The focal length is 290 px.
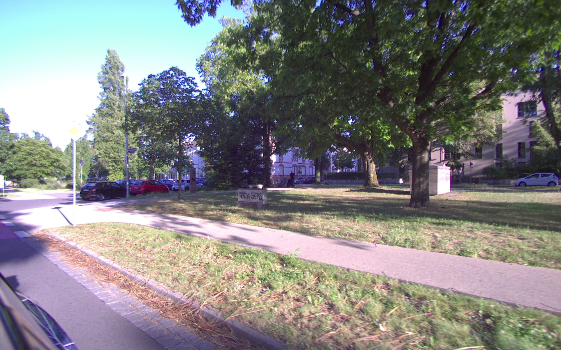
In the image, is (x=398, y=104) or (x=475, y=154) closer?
(x=398, y=104)

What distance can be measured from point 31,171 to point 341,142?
66.3 meters

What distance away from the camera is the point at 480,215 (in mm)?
7915

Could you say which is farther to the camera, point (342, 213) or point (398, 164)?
point (398, 164)

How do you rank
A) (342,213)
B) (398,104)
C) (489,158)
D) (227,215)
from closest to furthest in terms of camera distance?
(398,104)
(342,213)
(227,215)
(489,158)

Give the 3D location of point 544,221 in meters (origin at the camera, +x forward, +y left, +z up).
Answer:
(7.03, -6.47, -1.12)

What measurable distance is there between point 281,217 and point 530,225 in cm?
589

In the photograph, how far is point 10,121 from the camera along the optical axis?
34520 millimetres

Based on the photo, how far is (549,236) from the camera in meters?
5.27

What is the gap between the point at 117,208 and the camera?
13282mm

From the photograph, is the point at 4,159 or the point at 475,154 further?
the point at 475,154

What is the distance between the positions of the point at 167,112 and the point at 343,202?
9.46 metres

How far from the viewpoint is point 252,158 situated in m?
27.4

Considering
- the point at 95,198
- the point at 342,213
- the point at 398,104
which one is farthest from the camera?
the point at 95,198

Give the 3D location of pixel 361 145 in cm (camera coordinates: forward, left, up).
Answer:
(2224, -651, 209)

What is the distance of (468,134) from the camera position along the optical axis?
835 centimetres

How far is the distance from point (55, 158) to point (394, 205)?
73.9 m

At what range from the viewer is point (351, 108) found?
31.1 feet

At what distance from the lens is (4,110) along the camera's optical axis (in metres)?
33.9

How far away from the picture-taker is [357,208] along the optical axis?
9.84 metres

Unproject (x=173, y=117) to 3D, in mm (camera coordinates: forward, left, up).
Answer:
(13171, 4643, 2469)

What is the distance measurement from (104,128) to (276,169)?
34776mm

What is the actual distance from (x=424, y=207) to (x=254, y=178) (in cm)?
1986
